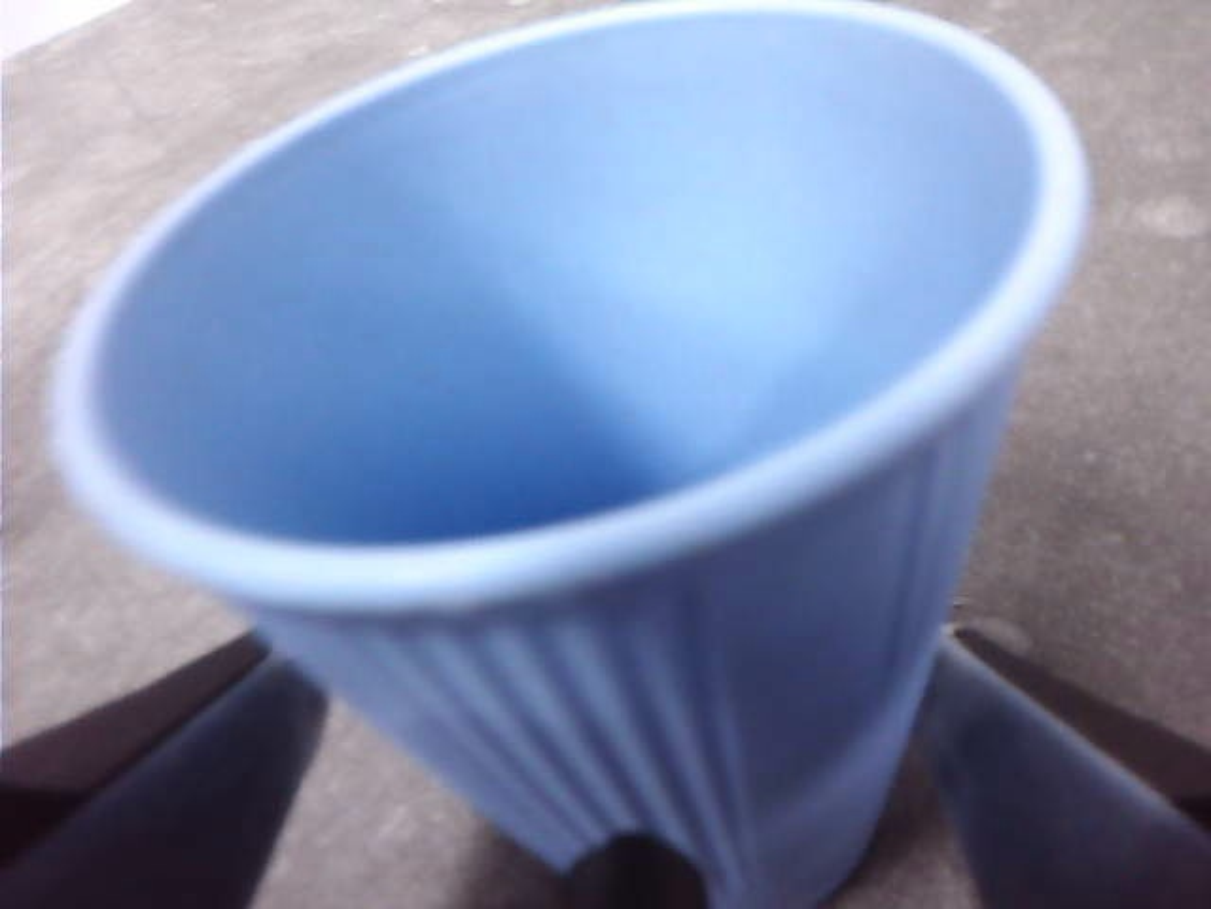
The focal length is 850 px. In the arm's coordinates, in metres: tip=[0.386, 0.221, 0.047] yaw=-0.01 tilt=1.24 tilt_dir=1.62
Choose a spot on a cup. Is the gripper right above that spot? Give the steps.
Cup: at (625, 476)
Spot straight below the gripper: (647, 724)
Gap right in the picture: about 0.003 m
Gap up in the picture: about 0.022 m
Picture right, in the arm's axes = (cos(yaw), sin(yaw)) = (cos(-0.01), sin(-0.01)) = (1.000, -0.010)
Picture up, in the arm's axes = (-sin(yaw), cos(yaw)) = (0.010, 1.000)
Move = gap right * picture right + gap up * picture up = 0.003 * (1.000, -0.010) + 0.022 * (0.010, 1.000) = (0.003, 0.022) m
New position = tip + move = (0.386, 0.221) + (0.003, 0.022) = (0.389, 0.243) m
Length of the move = sqrt(0.003^2 + 0.022^2) = 0.022 m
Lined up (within 0.02 m)? 0.022 >= 0.02, so no
